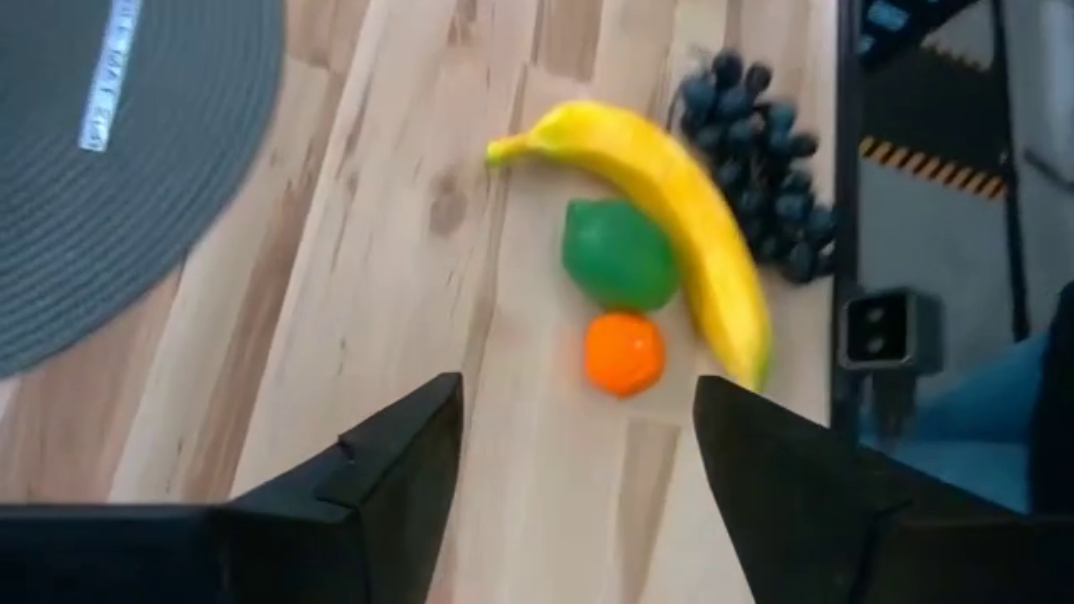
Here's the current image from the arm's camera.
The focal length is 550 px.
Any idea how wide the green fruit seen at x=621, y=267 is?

5.6 cm

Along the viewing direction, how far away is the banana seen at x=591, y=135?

28.6 cm

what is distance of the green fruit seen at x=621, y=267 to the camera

26.8 cm

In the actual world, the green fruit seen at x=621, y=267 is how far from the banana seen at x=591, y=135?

7.5 cm

